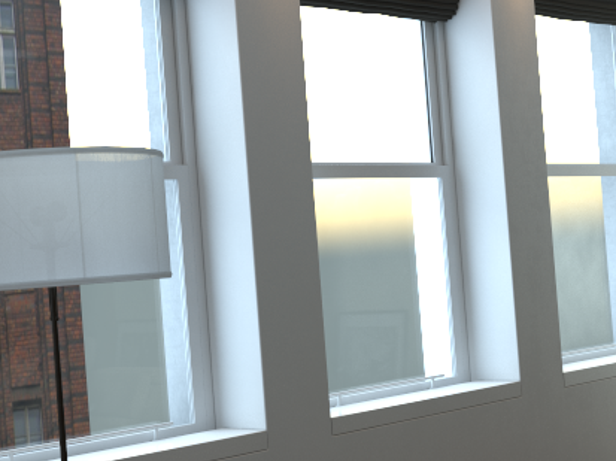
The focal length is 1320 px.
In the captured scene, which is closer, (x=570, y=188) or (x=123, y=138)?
(x=123, y=138)

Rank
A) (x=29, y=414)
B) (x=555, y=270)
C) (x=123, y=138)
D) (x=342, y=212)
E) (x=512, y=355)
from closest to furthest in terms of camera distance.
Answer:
1. (x=29, y=414)
2. (x=123, y=138)
3. (x=342, y=212)
4. (x=512, y=355)
5. (x=555, y=270)

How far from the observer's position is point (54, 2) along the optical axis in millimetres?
5454

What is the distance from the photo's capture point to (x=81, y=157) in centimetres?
354

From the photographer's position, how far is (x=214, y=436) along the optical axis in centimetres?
555

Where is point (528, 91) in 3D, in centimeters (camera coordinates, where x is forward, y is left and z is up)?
(718, -120, 75)

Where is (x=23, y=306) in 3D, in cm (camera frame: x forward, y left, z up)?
(520, 112, -30)

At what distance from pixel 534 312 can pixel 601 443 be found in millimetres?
953

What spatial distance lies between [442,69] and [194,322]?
2.24 metres

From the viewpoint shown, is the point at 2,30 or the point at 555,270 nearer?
the point at 2,30

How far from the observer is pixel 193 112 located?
5893 millimetres

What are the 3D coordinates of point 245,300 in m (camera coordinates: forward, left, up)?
(5.69, 0.27, -0.30)

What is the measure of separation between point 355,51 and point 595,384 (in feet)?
7.70

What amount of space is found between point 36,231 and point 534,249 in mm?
4102

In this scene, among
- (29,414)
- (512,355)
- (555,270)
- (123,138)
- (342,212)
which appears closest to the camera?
(29,414)

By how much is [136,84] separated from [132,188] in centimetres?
217

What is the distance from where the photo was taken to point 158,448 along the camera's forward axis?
5293mm

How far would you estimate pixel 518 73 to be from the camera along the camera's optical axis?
7120 millimetres

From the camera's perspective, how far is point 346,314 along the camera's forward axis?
652 centimetres

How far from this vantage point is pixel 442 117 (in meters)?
7.18

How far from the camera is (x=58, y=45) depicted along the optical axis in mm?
5454

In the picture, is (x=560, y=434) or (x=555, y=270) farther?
(x=555, y=270)

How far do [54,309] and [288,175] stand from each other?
7.05ft
